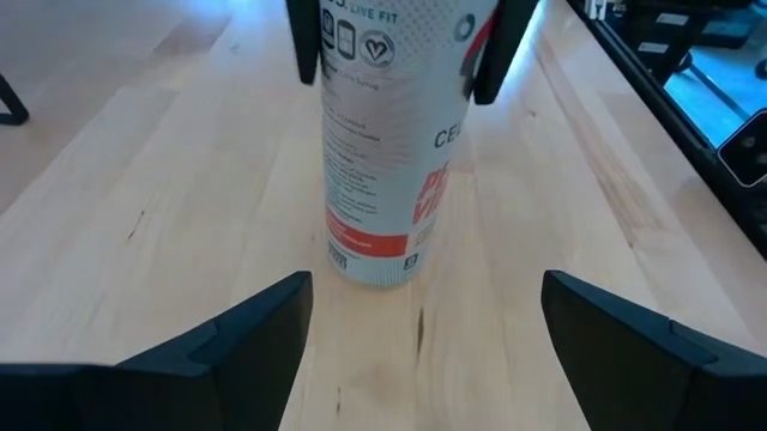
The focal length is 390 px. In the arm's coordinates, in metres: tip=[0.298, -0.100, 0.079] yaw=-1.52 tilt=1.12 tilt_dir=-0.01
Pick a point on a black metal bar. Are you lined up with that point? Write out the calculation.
Black metal bar: at (14, 119)
Where the gripper would land if lowered vertically: (387, 396)
Gap right in the picture ≈ -0.258 m
Gap up in the picture ≈ 0.171 m
Picture right, in the arm's axes = (cos(yaw), sin(yaw)) = (cos(-1.52), sin(-1.52)) = (0.051, -0.999)
Picture up, in the arm's axes = (-sin(yaw), cos(yaw)) = (0.999, 0.051)
Move = gap right * picture right + gap up * picture up = -0.258 * (0.051, -0.999) + 0.171 * (0.999, 0.051) = (0.158, 0.266) m
Goal = tip + move = (0.298, -0.100) + (0.158, 0.266) = (0.456, 0.166) m
Distance to move = sqrt(0.158^2 + 0.266^2) = 0.309 m
Lined up (within 0.02 m)? 0.309 >= 0.02, so no
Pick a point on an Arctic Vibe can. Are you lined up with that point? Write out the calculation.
Arctic Vibe can: at (403, 46)
Where the gripper would land if lowered vertically: (387, 396)
Gap right in the picture ≈ -0.011 m (measured parallel to the ground, though from here the point appears right of the landing spot)
Gap up in the picture ≈ 0.045 m
Picture right, in the arm's axes = (cos(yaw), sin(yaw)) = (cos(-1.52), sin(-1.52)) = (0.051, -0.999)
Picture up, in the arm's axes = (-sin(yaw), cos(yaw)) = (0.999, 0.051)
Move = gap right * picture right + gap up * picture up = -0.011 * (0.051, -0.999) + 0.045 * (0.999, 0.051) = (0.044, 0.013) m
Goal = tip + move = (0.298, -0.100) + (0.044, 0.013) = (0.342, -0.087) m
Distance to move = sqrt(0.044^2 + 0.013^2) = 0.046 m
Lined up (within 0.02 m)? 0.046 >= 0.02, so no
